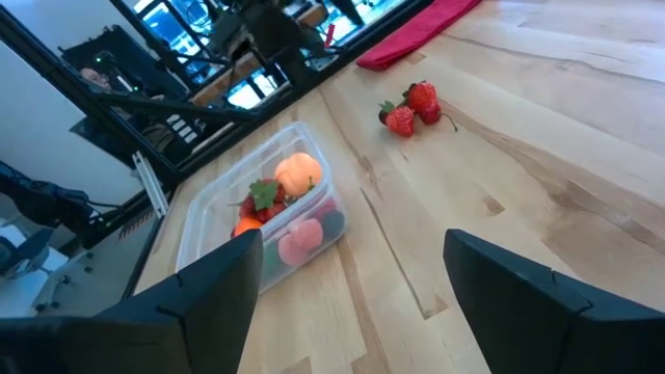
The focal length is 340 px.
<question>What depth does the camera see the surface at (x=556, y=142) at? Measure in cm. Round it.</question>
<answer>approximately 26 centimetres</answer>
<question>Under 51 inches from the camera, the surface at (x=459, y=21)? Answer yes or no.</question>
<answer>yes</answer>
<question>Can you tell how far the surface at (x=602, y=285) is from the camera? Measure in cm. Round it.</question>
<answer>approximately 18 centimetres</answer>
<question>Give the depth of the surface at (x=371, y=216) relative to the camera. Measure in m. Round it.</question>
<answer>approximately 0.32 metres</answer>
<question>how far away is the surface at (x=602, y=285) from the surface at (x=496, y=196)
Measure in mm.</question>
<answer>approximately 91 millimetres</answer>
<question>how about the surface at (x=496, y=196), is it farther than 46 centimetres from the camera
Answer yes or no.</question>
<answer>no</answer>
